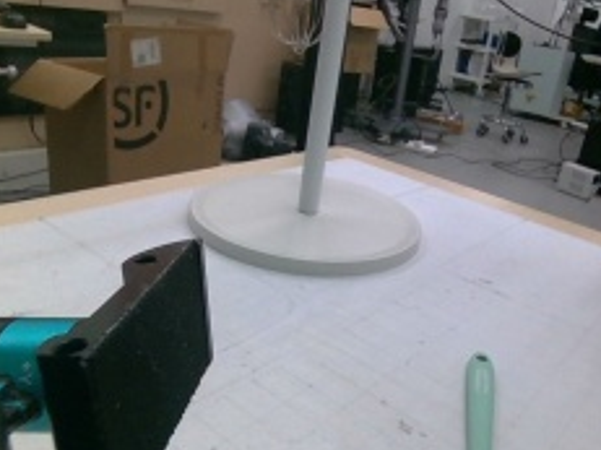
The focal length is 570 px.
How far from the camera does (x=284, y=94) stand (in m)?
3.419

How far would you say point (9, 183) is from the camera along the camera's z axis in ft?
7.557

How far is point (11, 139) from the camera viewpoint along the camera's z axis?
8.609 ft

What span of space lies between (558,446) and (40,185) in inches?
93.26

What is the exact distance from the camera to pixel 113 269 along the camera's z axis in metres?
0.411

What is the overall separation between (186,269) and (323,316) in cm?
28.9

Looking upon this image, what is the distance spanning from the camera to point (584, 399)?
314mm

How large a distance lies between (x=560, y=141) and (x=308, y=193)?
13.003ft

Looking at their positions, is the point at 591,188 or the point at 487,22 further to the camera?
the point at 487,22

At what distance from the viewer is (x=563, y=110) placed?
458.2 cm

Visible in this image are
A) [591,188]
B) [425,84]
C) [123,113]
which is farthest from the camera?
[425,84]

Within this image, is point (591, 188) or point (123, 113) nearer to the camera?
point (123, 113)

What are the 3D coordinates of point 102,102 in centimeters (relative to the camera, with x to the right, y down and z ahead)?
(-56.2, -35.0, 170.8)

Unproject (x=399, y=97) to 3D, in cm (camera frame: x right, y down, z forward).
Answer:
(63.1, -80.6, 355.8)

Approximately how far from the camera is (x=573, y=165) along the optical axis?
9.637 ft

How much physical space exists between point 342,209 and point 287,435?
0.953ft

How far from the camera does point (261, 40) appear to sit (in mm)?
3431

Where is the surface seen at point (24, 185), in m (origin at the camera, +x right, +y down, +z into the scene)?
(-1.055, -0.148, 2.311)

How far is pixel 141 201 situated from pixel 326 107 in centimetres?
18.9

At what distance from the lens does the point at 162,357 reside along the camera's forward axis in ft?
0.277

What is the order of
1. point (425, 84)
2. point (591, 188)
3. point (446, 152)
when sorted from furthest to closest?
1. point (425, 84)
2. point (446, 152)
3. point (591, 188)

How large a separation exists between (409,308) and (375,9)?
338.4cm

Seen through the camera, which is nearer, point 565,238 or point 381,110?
point 565,238
